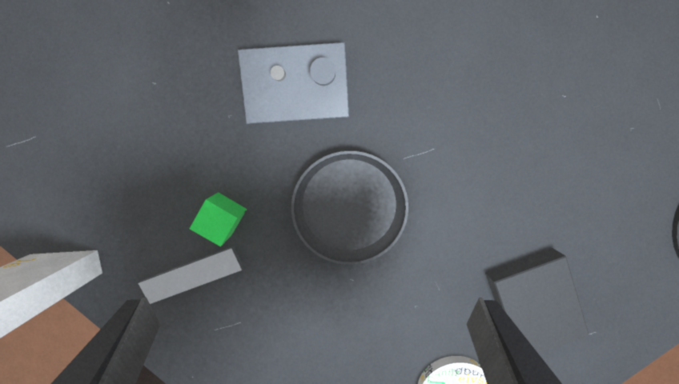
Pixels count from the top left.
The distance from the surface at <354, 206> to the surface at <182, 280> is 13.7 cm.
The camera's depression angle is 78°.
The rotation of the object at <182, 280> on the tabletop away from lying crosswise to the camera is 21°.
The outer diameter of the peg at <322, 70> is 1.5 cm.
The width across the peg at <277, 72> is 0.8 cm.
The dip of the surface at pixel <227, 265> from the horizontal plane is 0°.
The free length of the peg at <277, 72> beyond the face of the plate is 0.7 cm.
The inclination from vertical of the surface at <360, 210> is 90°.
